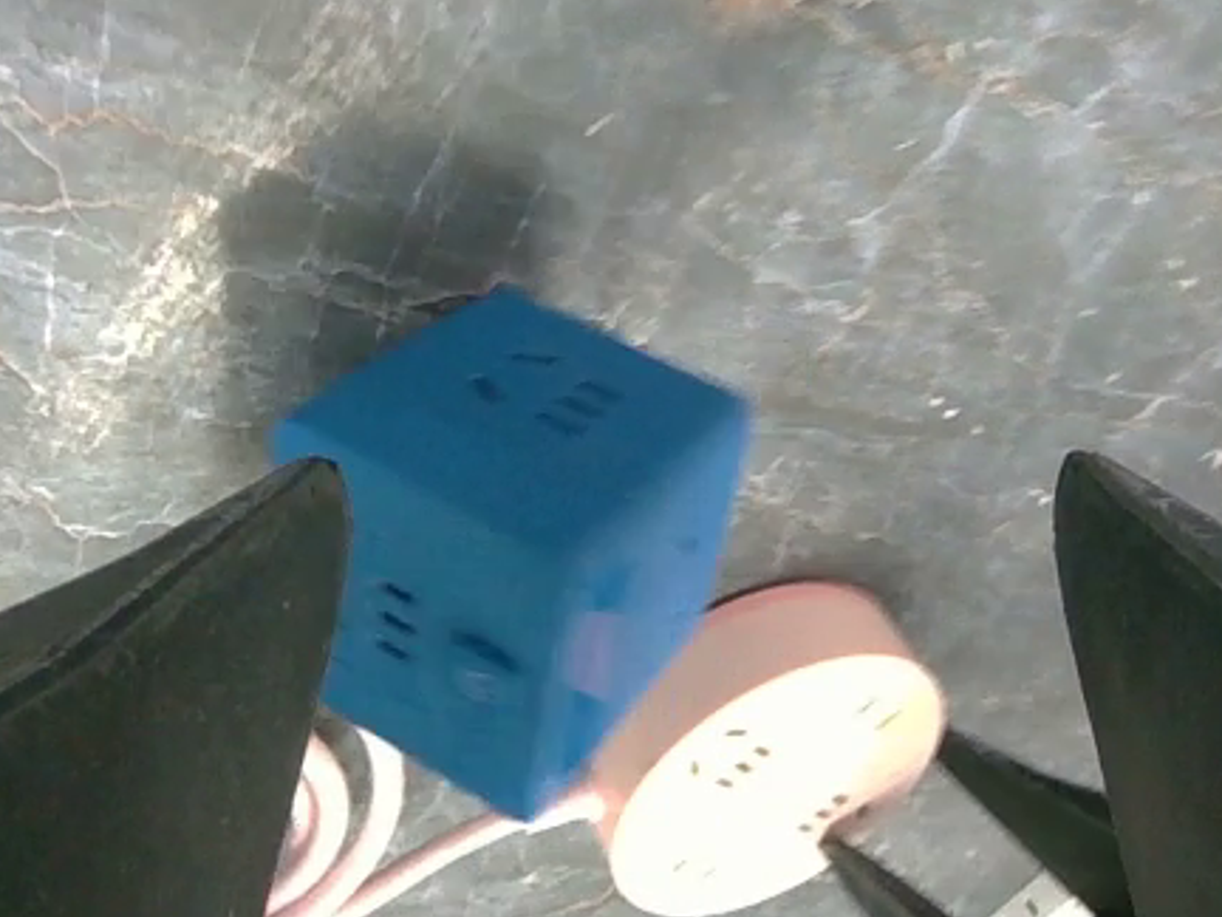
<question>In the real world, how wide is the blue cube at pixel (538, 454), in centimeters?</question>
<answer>7.4</answer>
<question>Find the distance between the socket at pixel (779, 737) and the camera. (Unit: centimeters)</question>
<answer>31.5</answer>
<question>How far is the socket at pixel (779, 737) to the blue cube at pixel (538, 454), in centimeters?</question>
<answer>16.1</answer>
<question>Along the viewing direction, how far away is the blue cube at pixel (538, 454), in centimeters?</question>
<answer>18.6</answer>
